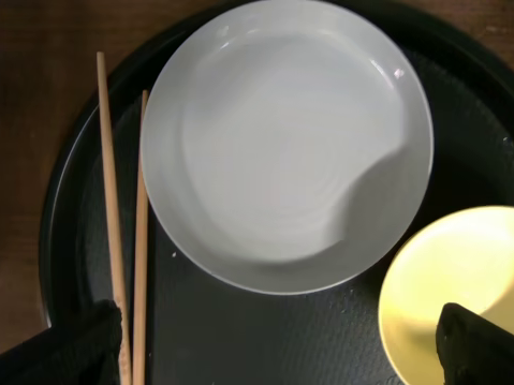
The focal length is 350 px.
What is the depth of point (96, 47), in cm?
26.0
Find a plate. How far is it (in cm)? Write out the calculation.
Location: (288, 129)
Edge pixels: (141, 147), (431, 147)
Size in pixels = 431 - 141 = 290 px
Actual size: about 18.6 cm
Distance = focal length * actual size / size in pixels = 350 * 18.6 / 290 = 22.4 cm
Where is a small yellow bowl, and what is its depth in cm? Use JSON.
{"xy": [496, 261], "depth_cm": 22.4}
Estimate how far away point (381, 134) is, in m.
0.231
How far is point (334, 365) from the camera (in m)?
0.244
